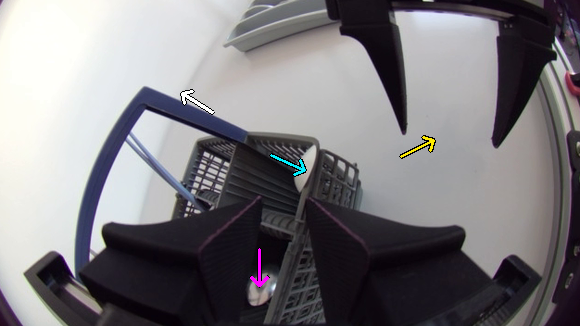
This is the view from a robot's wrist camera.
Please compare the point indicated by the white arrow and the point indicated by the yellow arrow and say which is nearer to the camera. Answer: The point indicated by the white arrow and the point indicated by the yellow arrow differ in depth, and the closer of them is the point indicated by the yellow arrow.
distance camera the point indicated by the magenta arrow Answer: The point indicated by the magenta arrow is at a depth of 0.120 m.
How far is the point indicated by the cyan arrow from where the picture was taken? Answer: From where the picture was taken, the point indicated by the cyan arrow is about 0.125 m away.
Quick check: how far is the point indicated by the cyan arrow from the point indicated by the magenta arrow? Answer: As the crow flies, the point indicated by the cyan arrow to the point indicated by the magenta arrow is 0.082 m.
